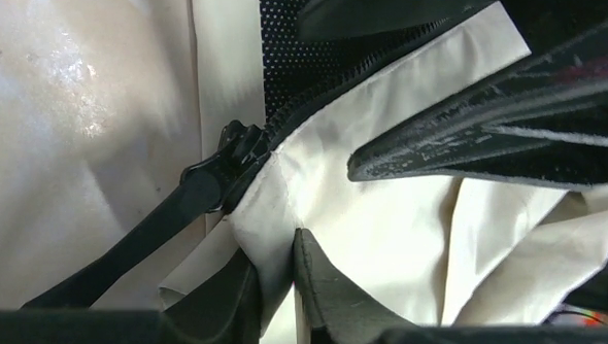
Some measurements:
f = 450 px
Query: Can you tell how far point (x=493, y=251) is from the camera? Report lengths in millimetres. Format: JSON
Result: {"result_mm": 308}
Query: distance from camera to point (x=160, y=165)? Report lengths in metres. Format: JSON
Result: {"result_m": 0.122}
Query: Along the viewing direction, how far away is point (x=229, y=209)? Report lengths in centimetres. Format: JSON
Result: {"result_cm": 10.9}
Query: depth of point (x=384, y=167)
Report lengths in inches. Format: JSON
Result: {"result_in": 4.8}
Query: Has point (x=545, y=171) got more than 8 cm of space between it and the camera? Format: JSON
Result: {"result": true}
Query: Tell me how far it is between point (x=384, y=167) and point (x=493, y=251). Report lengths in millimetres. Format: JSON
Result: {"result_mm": 220}
